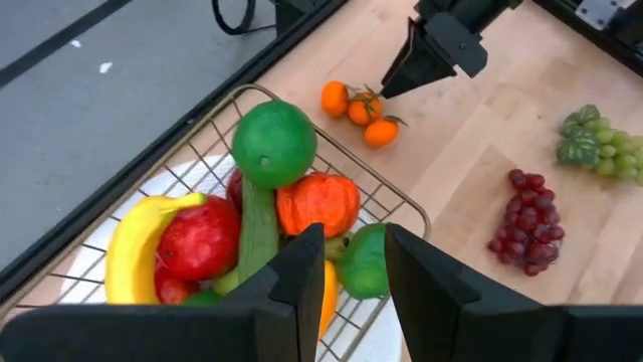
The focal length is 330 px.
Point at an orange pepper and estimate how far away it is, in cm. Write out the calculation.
Location: (316, 204)
Opposite edges: (275, 201), (359, 208)
Apparent span = √((359 - 275)² + (208 - 201)²) = 84 px
True span ≈ 7.4 cm
Distance = focal length · true span / apparent span = 330 · 7.4 / 84 = 29.1 cm
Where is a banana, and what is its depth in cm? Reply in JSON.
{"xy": [136, 249], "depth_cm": 25.5}
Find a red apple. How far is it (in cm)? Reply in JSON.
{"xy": [197, 238], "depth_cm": 27.7}
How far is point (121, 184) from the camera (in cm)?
36.8
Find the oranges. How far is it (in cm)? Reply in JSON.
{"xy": [363, 107], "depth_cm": 41.1}
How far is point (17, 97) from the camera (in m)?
1.27
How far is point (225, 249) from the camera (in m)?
0.29
